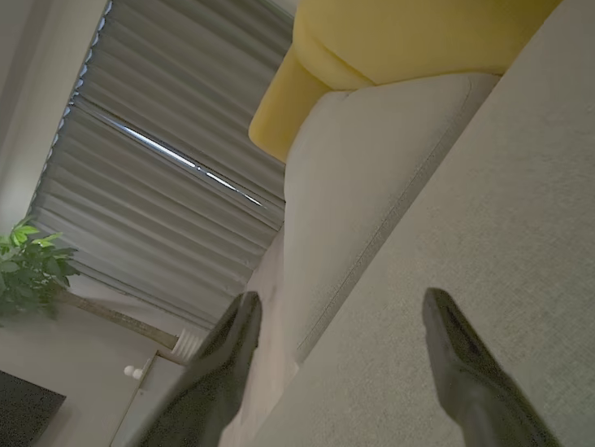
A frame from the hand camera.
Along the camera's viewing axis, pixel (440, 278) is 11.0 inches out.
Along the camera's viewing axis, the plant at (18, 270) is 121.1 inches out.
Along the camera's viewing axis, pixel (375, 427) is 10.0 inches out.
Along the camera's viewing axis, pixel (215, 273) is 158.7 inches out.
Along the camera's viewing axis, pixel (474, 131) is 15.3 inches out.
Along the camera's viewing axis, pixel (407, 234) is 15.1 inches out.
